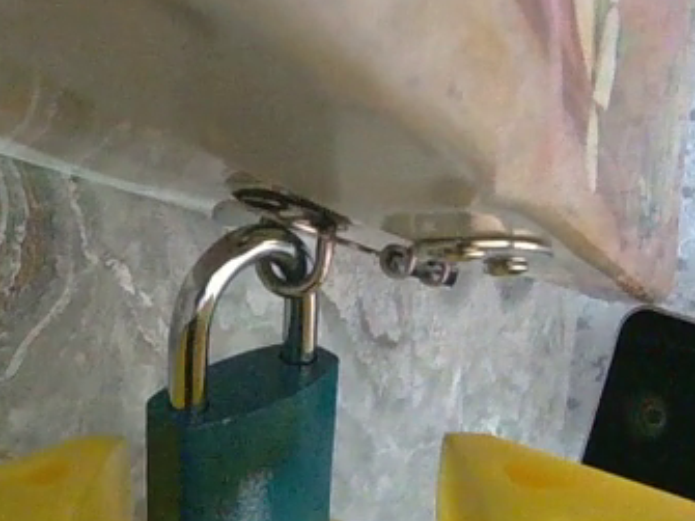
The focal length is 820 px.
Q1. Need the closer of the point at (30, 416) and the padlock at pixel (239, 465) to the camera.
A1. padlock at pixel (239, 465)

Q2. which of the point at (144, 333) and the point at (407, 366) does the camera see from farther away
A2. point at (407, 366)

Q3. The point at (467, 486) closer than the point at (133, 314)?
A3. Yep.

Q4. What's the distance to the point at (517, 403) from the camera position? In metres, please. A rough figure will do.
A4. 0.47

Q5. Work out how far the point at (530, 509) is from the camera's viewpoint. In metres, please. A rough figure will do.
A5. 0.08

